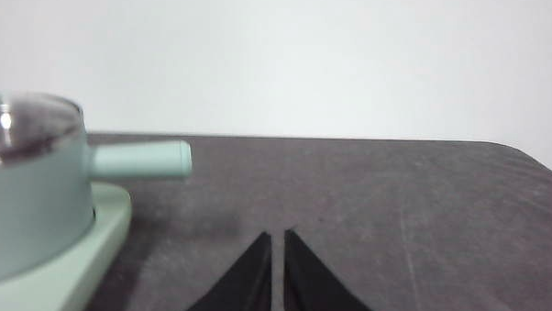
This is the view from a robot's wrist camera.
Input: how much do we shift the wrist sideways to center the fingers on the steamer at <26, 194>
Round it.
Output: For the steamer at <26, 194>: 0.17 m to the left.
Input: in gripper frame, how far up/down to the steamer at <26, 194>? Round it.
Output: The up/down move of the end effector in its own frame that lines it up with the steamer at <26, 194> is 0.06 m down.
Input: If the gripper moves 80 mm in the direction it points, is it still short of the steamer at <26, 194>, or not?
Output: Yes.
